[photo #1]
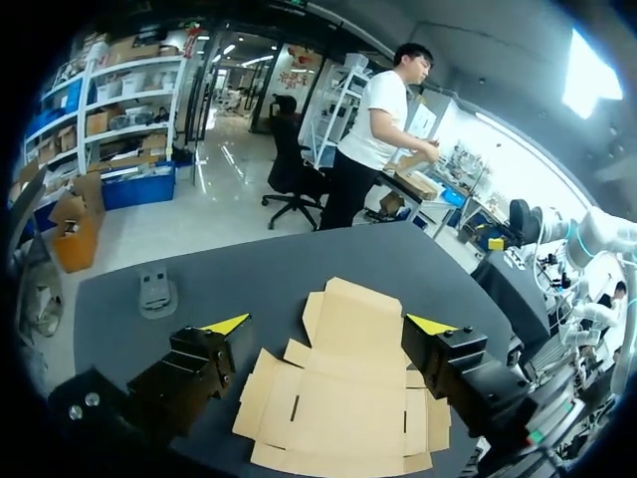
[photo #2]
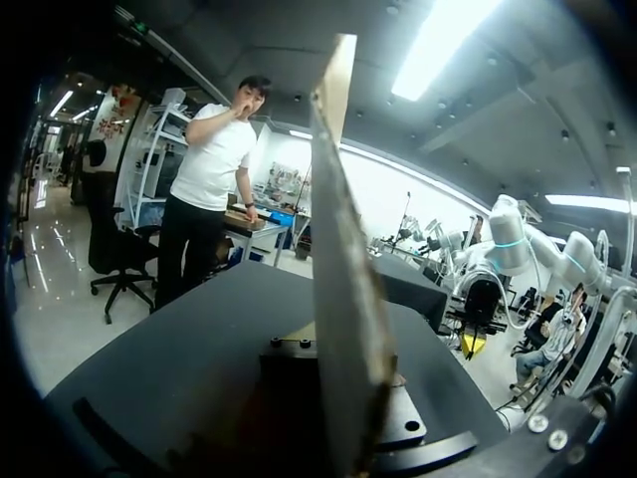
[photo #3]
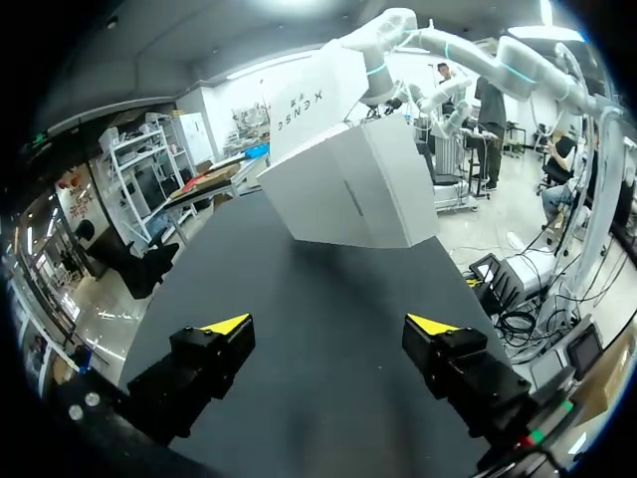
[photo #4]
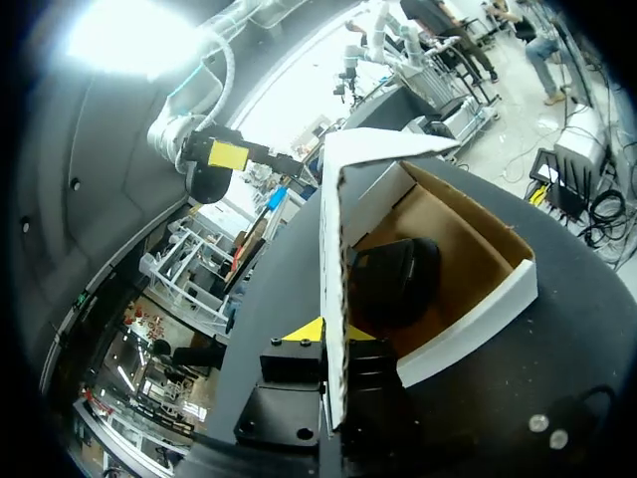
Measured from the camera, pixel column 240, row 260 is 1.54 m away.
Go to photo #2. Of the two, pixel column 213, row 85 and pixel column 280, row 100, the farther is pixel column 280, row 100.
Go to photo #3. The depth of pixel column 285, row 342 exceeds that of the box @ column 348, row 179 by 0.07 m.
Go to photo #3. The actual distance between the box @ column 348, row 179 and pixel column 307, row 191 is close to 0.08 m.
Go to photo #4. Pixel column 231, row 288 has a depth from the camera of 1.66 m.
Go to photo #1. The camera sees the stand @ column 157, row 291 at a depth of 0.27 m.
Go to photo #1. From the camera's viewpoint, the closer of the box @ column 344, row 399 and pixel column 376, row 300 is the box @ column 344, row 399.
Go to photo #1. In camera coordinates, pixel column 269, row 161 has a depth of 2.97 m.
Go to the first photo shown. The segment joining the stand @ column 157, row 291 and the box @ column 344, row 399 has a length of 0.36 m.
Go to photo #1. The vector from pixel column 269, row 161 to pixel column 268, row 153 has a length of 0.42 m.
